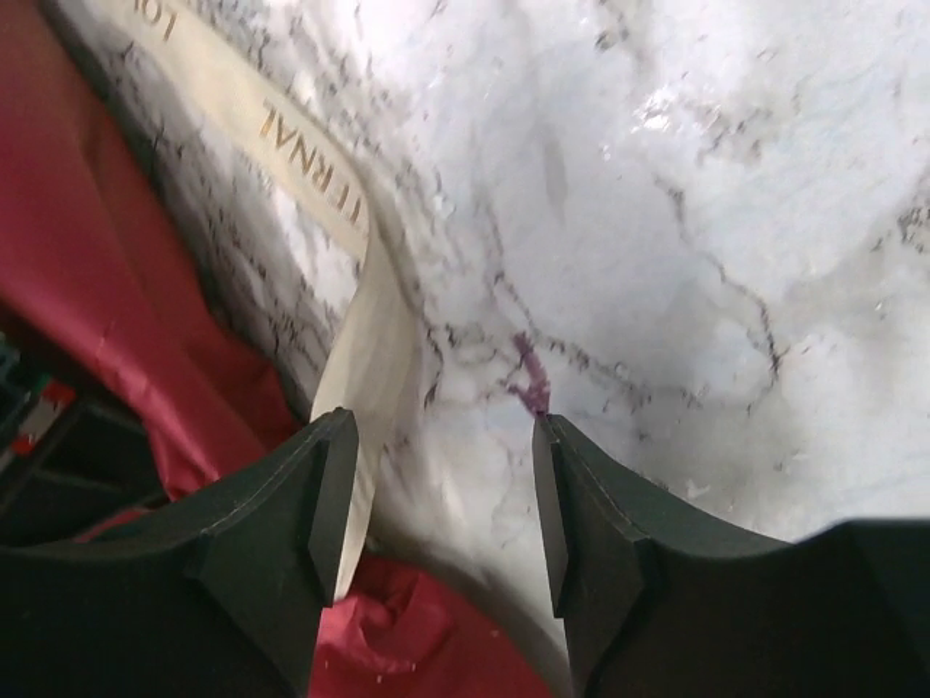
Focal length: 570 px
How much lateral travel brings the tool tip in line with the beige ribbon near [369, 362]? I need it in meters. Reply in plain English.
The left/right gap between the gripper fingers and the beige ribbon near [369, 362] measures 0.024 m left.
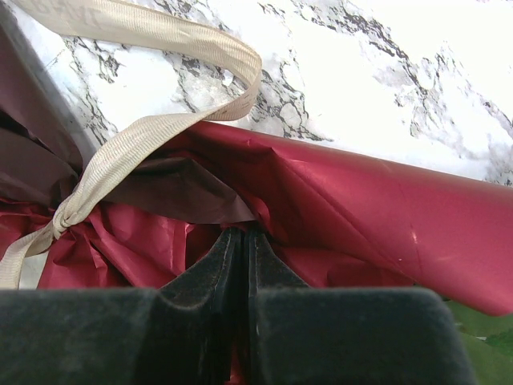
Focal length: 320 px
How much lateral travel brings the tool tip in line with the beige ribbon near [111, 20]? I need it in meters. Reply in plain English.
The left/right gap between the gripper fingers and the beige ribbon near [111, 20] measures 0.062 m left.
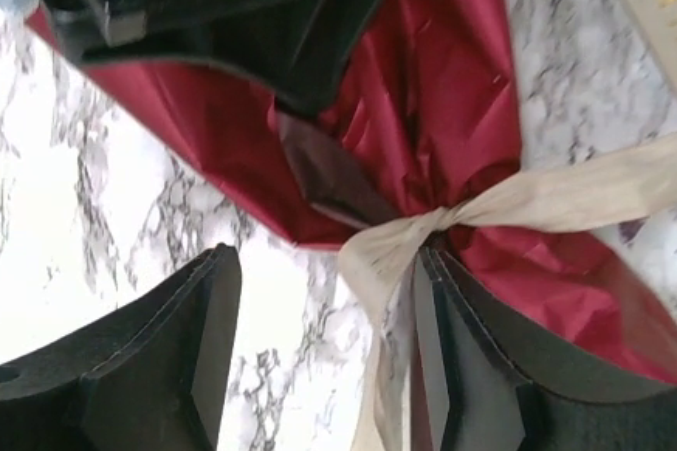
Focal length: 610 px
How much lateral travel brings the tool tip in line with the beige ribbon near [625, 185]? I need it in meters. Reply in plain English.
The left/right gap between the gripper fingers and the beige ribbon near [625, 185] measures 0.098 m right.
